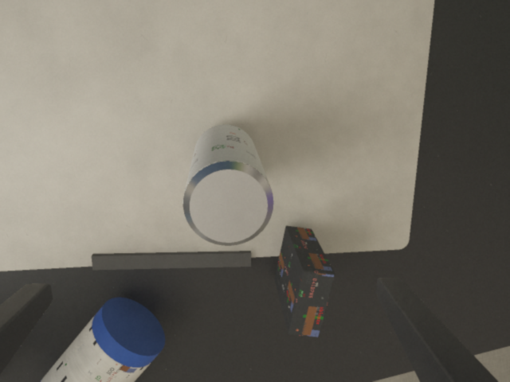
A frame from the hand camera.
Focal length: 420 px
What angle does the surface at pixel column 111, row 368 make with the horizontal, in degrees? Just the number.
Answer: 1
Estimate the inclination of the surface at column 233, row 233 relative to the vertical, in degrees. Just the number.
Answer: 90
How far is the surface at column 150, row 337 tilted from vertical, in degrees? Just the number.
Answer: 0
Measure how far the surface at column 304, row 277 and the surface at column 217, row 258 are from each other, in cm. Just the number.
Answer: 10.7
